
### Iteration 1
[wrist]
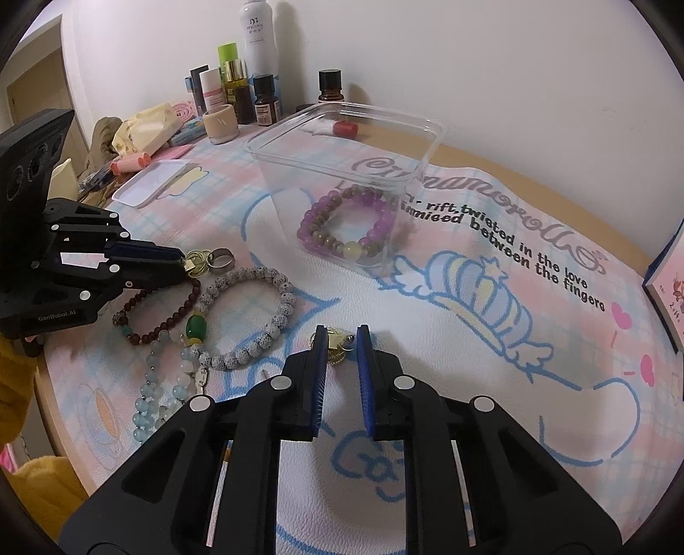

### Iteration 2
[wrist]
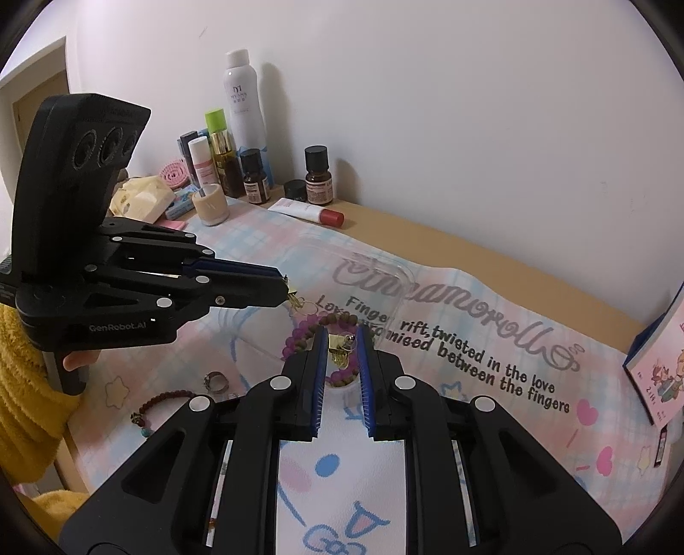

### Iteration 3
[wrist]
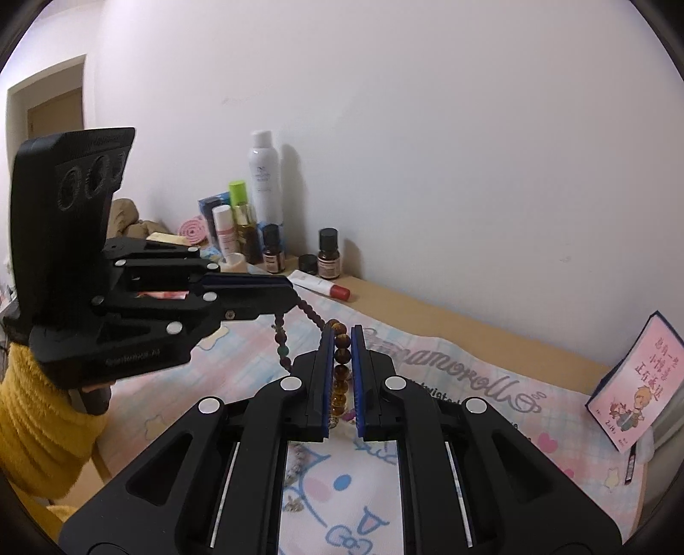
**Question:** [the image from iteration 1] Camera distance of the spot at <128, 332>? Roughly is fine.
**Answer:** Around 13 centimetres.

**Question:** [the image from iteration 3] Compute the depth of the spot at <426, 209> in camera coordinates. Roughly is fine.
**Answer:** Around 34 centimetres.

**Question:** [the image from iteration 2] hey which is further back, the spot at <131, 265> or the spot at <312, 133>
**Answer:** The spot at <312, 133>.

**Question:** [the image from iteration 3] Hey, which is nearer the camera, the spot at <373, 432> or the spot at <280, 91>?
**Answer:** The spot at <373, 432>.

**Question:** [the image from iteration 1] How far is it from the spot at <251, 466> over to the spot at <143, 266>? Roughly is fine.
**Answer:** Around 14 centimetres.

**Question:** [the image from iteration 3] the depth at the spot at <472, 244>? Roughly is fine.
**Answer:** Around 33 centimetres.

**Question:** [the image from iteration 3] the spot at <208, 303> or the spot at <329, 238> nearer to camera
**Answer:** The spot at <208, 303>.

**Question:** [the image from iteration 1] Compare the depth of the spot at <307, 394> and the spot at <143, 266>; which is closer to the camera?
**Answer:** The spot at <307, 394>.

